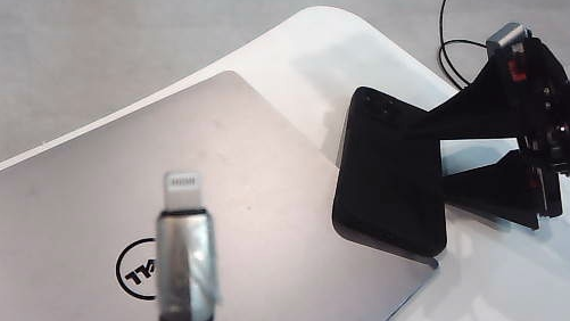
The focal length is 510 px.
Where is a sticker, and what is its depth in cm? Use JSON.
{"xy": [137, 260], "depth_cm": 31.8}
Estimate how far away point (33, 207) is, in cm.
32.8
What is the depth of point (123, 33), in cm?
152.9
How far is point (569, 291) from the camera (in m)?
0.385
